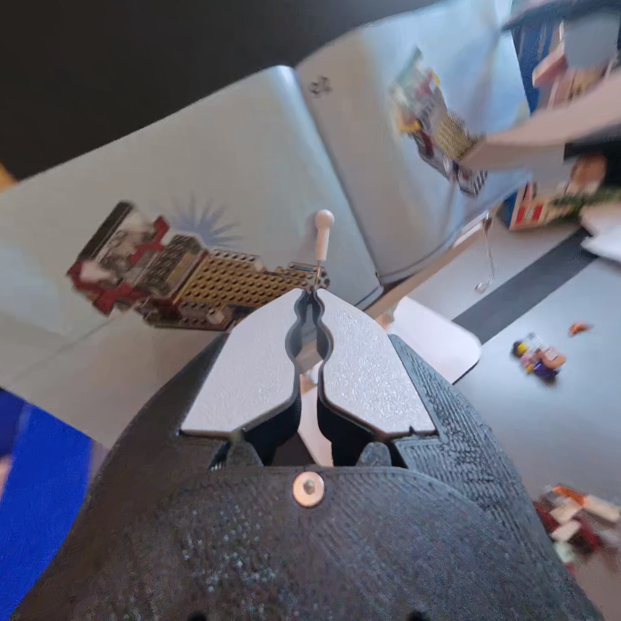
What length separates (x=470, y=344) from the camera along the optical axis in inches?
12.01

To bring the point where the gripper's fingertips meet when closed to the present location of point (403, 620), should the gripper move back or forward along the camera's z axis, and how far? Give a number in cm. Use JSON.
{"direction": "back", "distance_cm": 10.8}

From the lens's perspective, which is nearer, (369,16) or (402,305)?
(369,16)

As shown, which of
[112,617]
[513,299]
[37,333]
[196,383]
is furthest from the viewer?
[513,299]

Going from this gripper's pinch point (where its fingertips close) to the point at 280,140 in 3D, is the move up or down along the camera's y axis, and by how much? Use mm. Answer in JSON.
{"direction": "up", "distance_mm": 72}

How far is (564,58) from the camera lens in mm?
186

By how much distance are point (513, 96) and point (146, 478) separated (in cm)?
30.5

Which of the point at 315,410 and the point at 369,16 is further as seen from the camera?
the point at 315,410

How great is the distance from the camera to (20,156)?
102 millimetres

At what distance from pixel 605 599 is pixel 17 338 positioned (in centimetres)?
35.6

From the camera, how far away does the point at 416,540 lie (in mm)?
43

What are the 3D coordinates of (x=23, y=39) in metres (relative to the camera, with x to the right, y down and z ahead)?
(-0.105, -0.099, 0.095)

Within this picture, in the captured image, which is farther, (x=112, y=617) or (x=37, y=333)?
(x=37, y=333)

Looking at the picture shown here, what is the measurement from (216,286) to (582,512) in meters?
0.303

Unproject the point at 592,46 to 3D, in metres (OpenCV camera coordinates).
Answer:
(0.180, -0.169, 0.167)

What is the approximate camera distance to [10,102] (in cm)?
9.7

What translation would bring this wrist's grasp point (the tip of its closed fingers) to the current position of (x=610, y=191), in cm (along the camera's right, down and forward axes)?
(41.8, -15.7, 21.8)

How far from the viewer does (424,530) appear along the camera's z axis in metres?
0.045

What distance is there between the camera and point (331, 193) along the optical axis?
0.142 meters

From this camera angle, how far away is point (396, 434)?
63 mm

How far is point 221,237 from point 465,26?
203 mm

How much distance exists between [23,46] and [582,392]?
0.427 meters

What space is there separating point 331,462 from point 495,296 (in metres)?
0.294

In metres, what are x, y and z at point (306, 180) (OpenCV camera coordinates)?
(-0.002, -0.067, 0.134)

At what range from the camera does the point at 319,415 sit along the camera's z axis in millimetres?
76

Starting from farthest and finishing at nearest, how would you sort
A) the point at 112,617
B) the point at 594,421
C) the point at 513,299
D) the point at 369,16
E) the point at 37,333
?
the point at 513,299
the point at 594,421
the point at 369,16
the point at 37,333
the point at 112,617

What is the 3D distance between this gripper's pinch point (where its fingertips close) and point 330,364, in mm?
67
